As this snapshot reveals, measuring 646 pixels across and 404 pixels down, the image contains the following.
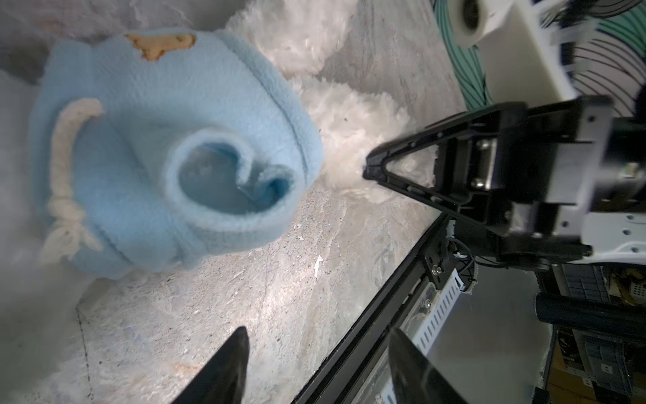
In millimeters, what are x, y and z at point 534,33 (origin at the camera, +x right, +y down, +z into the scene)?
(115, -87, 120)

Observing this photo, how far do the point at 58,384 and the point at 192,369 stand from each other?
0.254ft

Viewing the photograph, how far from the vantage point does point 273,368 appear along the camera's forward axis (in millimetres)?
218

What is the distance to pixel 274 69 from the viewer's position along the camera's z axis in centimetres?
10.7

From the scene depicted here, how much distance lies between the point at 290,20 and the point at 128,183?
0.12 metres

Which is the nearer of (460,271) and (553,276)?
(460,271)

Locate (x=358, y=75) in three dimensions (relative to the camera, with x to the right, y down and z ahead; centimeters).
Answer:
(5.8, -17.8, 32.6)

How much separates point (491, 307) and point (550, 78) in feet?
1.57

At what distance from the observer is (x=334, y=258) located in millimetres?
270

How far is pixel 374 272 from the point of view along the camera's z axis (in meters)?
0.30

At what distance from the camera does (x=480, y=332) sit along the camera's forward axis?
16.92 inches

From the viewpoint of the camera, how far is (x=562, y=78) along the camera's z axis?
12.3cm

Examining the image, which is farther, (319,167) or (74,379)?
(74,379)

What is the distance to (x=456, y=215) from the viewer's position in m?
0.12

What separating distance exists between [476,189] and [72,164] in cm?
18.3

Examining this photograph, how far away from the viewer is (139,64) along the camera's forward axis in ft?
0.32

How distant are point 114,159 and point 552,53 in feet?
0.72

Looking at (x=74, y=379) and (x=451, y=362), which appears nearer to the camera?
(x=74, y=379)

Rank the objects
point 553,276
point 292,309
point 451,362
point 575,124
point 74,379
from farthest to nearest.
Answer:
point 553,276
point 451,362
point 292,309
point 74,379
point 575,124

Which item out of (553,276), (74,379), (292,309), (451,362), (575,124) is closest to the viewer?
(575,124)

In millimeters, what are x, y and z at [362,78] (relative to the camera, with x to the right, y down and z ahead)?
(64, -176, 329)

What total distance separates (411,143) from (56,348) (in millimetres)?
251

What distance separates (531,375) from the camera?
53.6cm
